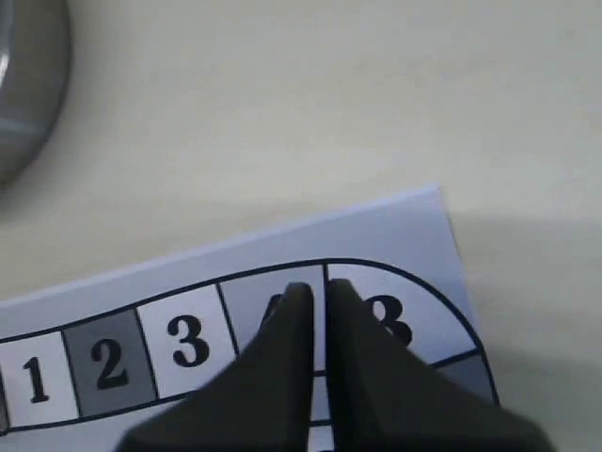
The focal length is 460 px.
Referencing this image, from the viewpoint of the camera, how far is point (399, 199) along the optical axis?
0.607 ft

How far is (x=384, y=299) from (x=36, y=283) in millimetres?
176

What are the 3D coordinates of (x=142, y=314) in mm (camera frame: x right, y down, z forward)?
(-74, 50, 219)

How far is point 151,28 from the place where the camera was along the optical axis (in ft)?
0.74

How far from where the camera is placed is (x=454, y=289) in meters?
0.18

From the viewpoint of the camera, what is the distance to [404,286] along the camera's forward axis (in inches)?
7.21

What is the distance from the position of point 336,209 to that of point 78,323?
0.14m

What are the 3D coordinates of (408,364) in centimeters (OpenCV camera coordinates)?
(1.8, 2.6, 7.6)

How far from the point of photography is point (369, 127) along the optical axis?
190mm

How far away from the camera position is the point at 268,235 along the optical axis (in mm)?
201

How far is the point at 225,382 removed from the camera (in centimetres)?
7.1

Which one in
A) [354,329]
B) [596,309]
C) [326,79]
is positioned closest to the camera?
[354,329]

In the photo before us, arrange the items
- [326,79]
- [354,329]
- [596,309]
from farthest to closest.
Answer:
[326,79] > [596,309] > [354,329]

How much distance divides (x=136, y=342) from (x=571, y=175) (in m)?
0.20

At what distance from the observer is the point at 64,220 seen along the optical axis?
23.5 cm

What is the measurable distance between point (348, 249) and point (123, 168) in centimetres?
11.7

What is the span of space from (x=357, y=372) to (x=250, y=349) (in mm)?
21

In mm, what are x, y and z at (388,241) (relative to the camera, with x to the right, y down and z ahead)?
(35, 14, 185)

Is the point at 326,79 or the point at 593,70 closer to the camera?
the point at 593,70

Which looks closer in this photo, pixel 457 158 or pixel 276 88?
pixel 457 158

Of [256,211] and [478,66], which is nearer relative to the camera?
[478,66]

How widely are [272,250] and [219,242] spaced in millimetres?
26

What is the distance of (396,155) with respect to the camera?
18.6 centimetres
